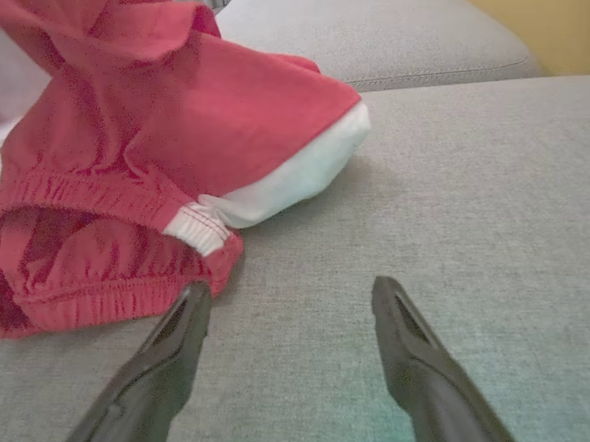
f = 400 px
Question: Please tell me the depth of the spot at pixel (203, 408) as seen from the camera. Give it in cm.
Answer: Around 13 cm.

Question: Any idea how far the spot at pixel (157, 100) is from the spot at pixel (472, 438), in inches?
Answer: About 6 in.

